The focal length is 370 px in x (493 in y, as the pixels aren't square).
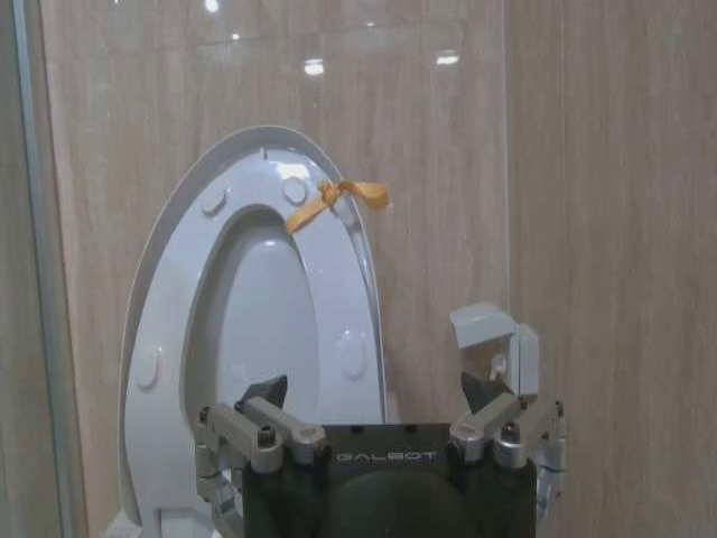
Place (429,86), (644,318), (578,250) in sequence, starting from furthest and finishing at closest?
(429,86)
(578,250)
(644,318)

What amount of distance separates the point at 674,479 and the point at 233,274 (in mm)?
605

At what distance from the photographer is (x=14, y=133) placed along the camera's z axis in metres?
0.808

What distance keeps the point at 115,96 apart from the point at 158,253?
476 millimetres

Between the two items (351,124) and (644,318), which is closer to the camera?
(644,318)

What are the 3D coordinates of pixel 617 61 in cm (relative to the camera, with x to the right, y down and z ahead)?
(31.6, -19.7, 45.0)

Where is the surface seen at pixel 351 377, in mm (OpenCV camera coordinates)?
(-17, 106, 493)

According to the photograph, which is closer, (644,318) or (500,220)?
(644,318)

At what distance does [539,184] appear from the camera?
67.3cm

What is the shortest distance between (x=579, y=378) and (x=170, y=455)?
617 mm

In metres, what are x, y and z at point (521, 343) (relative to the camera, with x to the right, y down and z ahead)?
(0.307, 0.103, 0.704)

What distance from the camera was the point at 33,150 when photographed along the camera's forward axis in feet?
2.737

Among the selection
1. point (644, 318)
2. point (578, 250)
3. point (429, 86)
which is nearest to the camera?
point (644, 318)

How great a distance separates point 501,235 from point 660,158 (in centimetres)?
46.1

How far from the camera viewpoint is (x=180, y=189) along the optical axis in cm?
58.9

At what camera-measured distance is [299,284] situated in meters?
0.581

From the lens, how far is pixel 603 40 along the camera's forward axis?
476 mm

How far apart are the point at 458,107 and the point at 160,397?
73.2 cm

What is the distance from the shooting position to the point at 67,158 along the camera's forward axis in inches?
34.31

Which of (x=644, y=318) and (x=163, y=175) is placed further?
(x=163, y=175)

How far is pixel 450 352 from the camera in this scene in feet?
2.831

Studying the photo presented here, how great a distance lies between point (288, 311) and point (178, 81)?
55.5cm

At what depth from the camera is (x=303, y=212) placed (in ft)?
1.813
